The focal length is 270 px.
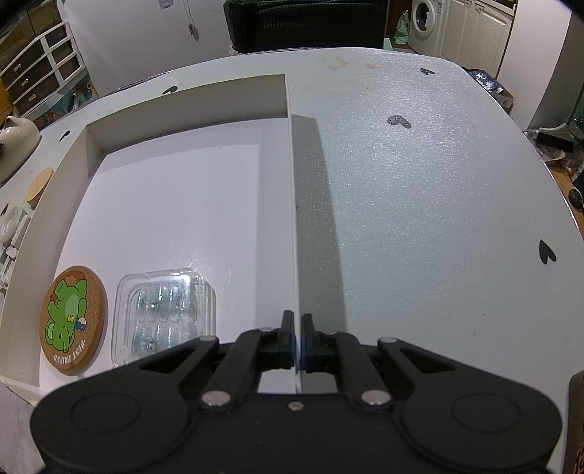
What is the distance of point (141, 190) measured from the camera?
23.6 centimetres

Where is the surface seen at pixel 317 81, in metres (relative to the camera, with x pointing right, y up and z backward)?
(0.025, 0.232, -0.314)

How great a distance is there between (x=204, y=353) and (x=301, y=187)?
0.568 ft

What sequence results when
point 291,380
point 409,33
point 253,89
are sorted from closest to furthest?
point 291,380
point 253,89
point 409,33

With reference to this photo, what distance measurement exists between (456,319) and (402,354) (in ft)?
0.380

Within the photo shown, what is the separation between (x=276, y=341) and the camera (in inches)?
3.98

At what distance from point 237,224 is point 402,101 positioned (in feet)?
0.839

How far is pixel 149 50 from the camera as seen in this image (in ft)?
2.448

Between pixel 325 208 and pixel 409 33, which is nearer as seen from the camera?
pixel 325 208

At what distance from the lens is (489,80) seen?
1025 millimetres

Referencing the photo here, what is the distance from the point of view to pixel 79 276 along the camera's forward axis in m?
0.183

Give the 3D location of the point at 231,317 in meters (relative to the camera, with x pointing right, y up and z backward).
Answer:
(-0.044, -0.042, -0.171)

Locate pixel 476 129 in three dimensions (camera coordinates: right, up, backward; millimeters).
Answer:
(220, 153, -258)

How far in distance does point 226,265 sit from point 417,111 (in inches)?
10.93

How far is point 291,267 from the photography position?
18.6 cm

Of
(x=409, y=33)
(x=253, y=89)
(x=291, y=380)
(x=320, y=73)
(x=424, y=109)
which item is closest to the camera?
(x=291, y=380)

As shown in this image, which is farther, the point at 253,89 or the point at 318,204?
the point at 253,89

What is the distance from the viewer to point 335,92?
0.973 feet

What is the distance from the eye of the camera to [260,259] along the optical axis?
0.625 feet

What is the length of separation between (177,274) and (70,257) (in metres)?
0.144

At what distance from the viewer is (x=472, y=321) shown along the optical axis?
15.8 cm

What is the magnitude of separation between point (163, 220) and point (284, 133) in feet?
0.474
